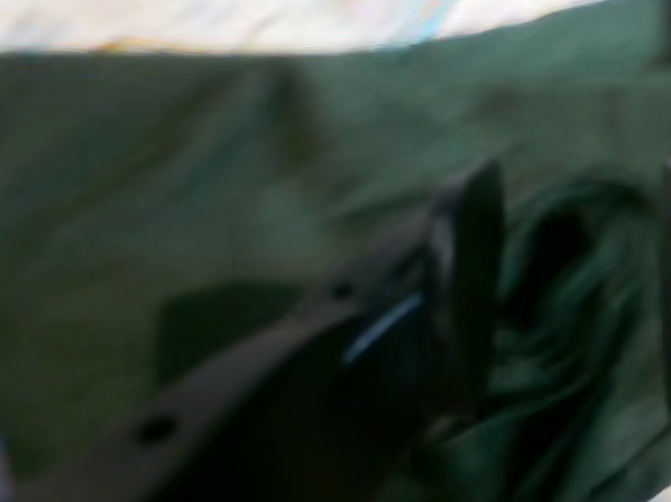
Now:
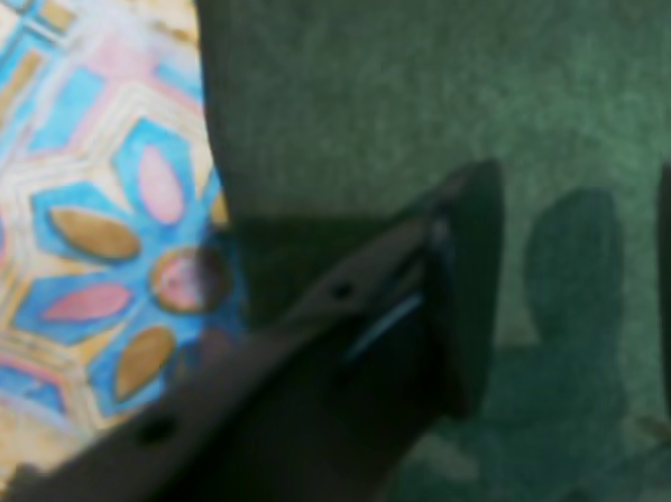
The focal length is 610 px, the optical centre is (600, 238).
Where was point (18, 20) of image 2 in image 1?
out of view
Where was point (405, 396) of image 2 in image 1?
on the gripper
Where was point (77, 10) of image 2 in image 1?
out of view
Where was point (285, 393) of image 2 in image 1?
on the gripper
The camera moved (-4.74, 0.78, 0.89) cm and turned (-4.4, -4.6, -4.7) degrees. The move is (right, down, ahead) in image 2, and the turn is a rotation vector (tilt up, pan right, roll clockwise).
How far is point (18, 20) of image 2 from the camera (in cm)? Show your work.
Same point in image 1: out of view, so can't triangulate
Depth by eye ≈ 13.2 cm
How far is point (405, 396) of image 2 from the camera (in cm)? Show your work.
Same point in image 1: it moves with the camera, so can't triangulate
Depth by eye ≈ 9.0 cm
